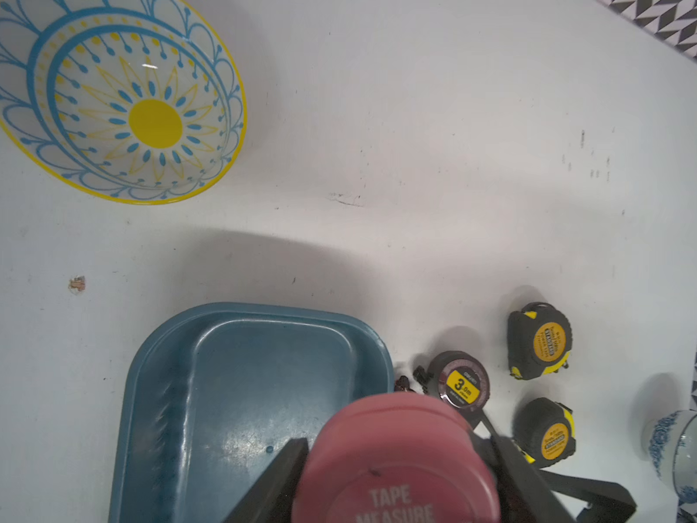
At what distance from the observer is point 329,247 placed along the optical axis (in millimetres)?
283

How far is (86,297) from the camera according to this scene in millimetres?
238

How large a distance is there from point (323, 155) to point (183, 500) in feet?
0.99

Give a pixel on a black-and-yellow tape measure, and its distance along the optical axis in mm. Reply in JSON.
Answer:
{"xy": [538, 341], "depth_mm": 298}

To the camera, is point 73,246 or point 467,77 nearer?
point 73,246

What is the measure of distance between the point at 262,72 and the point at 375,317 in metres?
0.23

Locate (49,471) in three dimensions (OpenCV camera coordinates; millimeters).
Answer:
(-216, 143, 231)

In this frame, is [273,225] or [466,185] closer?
[273,225]

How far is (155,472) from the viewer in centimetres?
22.4

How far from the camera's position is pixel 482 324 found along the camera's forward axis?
323 millimetres

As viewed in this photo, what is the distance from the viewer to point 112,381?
9.47 inches

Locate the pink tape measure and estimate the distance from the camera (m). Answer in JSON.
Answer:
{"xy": [394, 434], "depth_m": 0.082}

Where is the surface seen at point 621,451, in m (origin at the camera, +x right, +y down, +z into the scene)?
(0.409, 0.266, 0.381)

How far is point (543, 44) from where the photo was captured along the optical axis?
34.9cm

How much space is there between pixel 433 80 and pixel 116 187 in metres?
0.30

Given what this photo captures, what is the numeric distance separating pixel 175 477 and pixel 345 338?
17.0cm

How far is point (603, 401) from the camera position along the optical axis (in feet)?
1.22

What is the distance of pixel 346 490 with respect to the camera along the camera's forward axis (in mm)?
78

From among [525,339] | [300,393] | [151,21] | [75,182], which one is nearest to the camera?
[75,182]
